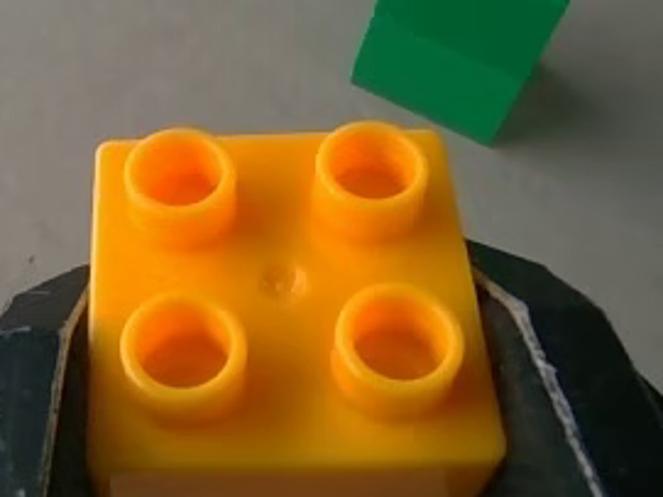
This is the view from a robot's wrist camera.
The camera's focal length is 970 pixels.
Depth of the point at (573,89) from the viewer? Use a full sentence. Along the camera's viewing axis, the point at (573,89) is 20.1 cm out.
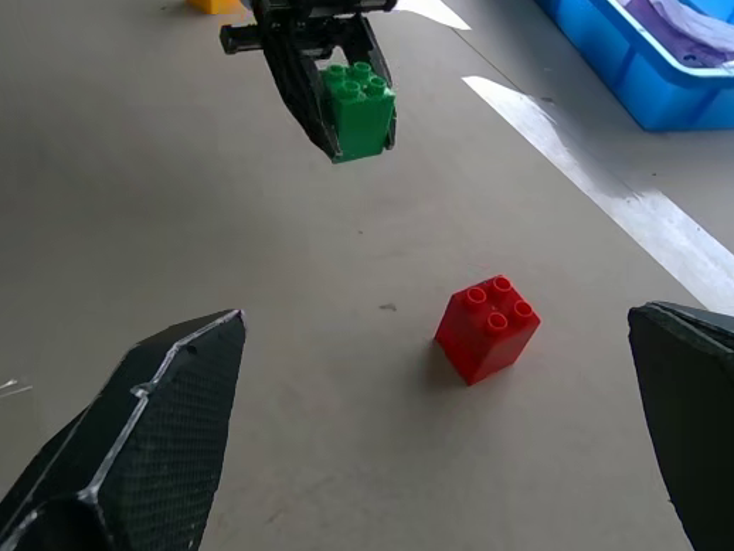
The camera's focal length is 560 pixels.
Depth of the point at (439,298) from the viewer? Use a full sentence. Along the camera's viewing axis, the point at (439,298) is 28.0 cm out.
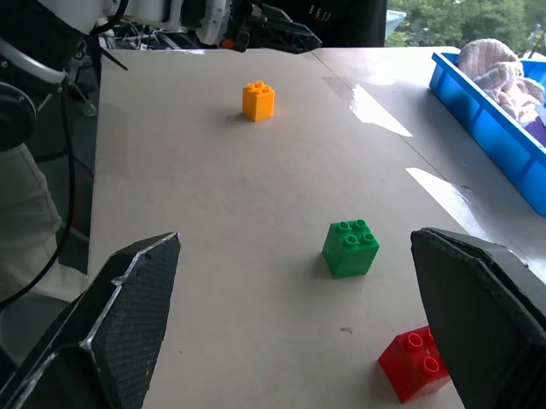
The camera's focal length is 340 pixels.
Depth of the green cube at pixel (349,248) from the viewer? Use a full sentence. Along the camera's viewing axis, the green cube at pixel (349,248) is 24.8 cm out.
